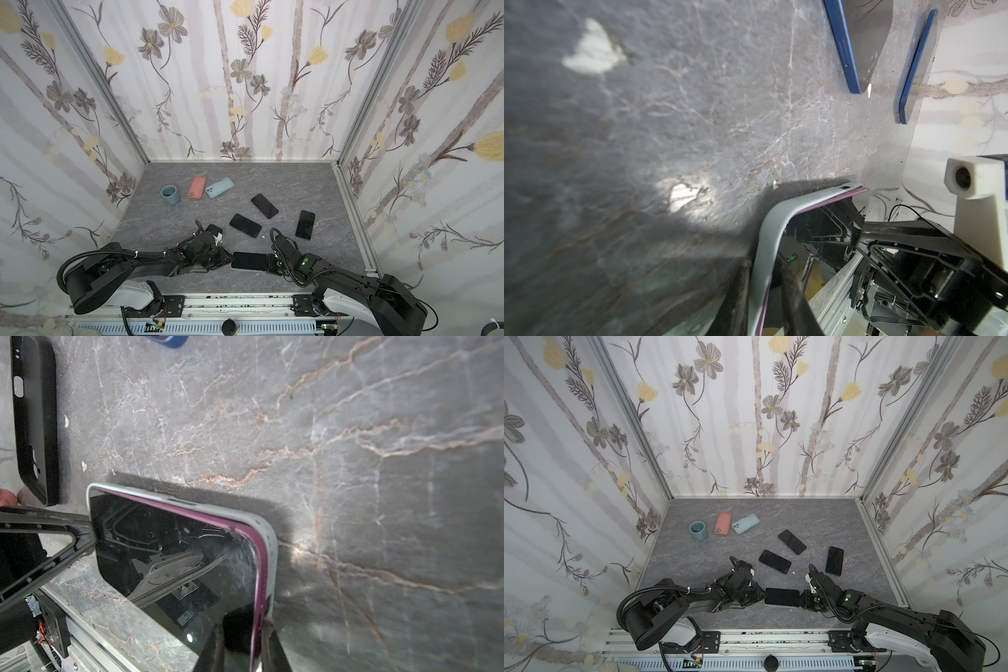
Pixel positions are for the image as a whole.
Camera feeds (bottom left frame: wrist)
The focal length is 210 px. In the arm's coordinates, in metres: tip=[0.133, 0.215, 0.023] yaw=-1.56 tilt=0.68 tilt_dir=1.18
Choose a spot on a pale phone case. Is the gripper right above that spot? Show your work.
Pale phone case: at (271, 562)
Going straight down, the gripper lands at: (239, 636)
Offset right in the image ≈ 0.010 m
Offset up in the image ≈ 0.033 m
Image right, in the arm's axes = (cos(yaw), sin(yaw)) = (cos(-1.56), sin(-1.56)) = (0.011, -1.000)
Image up, in the arm's axes = (-sin(yaw), cos(yaw)) = (1.000, 0.011)
Move = offset right * image right + offset up * image up = 0.010 * (0.011, -1.000) + 0.033 * (1.000, 0.011) = (0.033, -0.010) m
New position = tip + move = (0.133, 0.215) + (0.033, -0.010) = (0.166, 0.205) m
Length of the move = sqrt(0.033^2 + (-0.010)^2) = 0.034 m
Lined up (within 0.02 m)? 0.034 >= 0.02, so no
